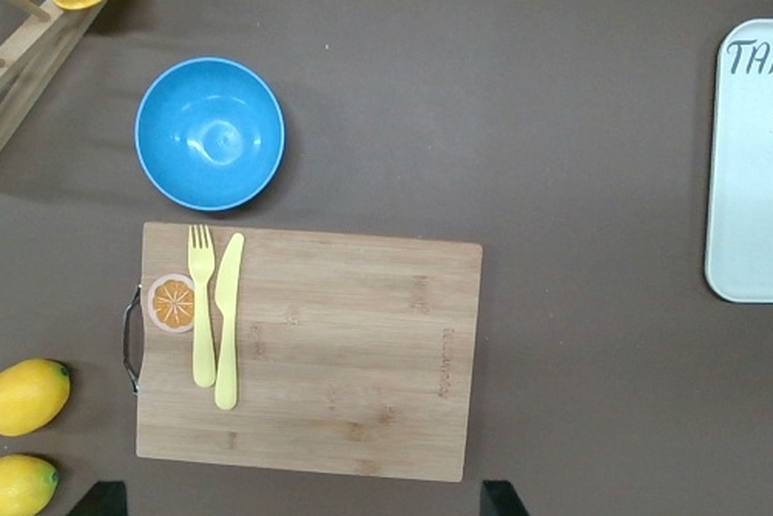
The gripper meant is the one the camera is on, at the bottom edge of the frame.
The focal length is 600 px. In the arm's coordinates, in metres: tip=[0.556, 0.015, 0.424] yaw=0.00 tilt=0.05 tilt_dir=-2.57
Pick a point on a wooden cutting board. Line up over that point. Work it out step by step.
Wooden cutting board: at (357, 323)
Where the gripper would land: (351, 281)
Gap right in the picture ≈ 0.004 m
Gap up in the picture ≈ -0.041 m
Picture right, in the arm's axes = (cos(yaw), sin(yaw)) = (cos(0.00), sin(0.00)) = (1.000, 0.000)
Picture up, in the arm's axes = (-sin(yaw), cos(yaw)) = (0.000, 1.000)
Move = gap right × picture right + gap up × picture up = 0.004 × (1.000, 0.000) + (-0.041) × (0.000, 1.000) = (0.004, -0.041) m
Target = tip + move = (0.556, 0.015) + (0.004, -0.041) = (0.560, -0.026) m
Length of the move = √(0.004² + (-0.041)²) = 0.041 m
Lined up already (within 0.02 m)? 0.041 ≥ 0.02, so no
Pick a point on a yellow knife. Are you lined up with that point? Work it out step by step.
Yellow knife: at (226, 288)
Where the gripper would land: (351, 281)
Gap right in the picture ≈ -0.121 m
Gap up in the picture ≈ -0.003 m
Picture right, in the arm's axes = (cos(yaw), sin(yaw)) = (cos(0.00), sin(0.00)) = (1.000, 0.000)
Picture up, in the arm's axes = (-sin(yaw), cos(yaw)) = (0.000, 1.000)
Move = gap right × picture right + gap up × picture up = -0.121 × (1.000, 0.000) + (-0.003) × (0.000, 1.000) = (-0.121, -0.003) m
Target = tip + move = (0.556, 0.015) + (-0.121, -0.003) = (0.435, 0.012) m
Length of the move = √((-0.121)² + (-0.003)²) = 0.121 m
Lined up (within 0.02 m)? 0.121 ≥ 0.02, so no
